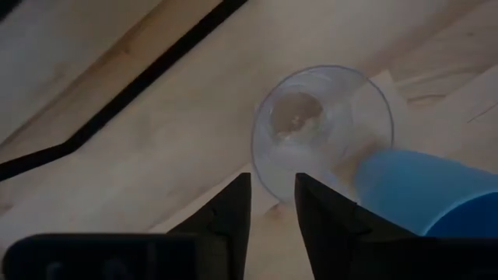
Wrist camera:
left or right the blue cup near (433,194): right
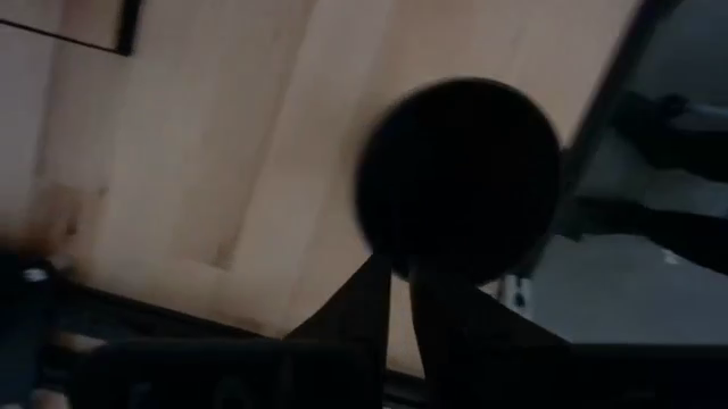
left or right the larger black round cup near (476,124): right
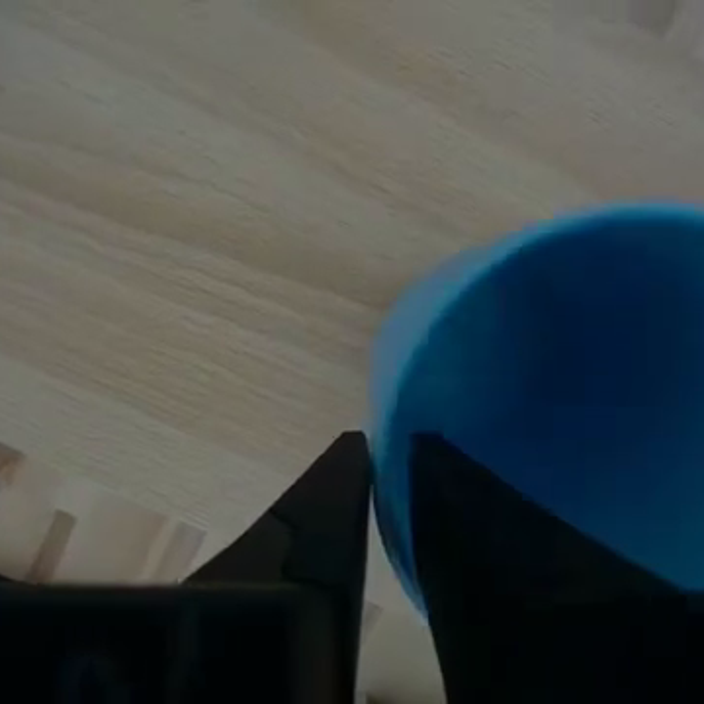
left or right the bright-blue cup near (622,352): right
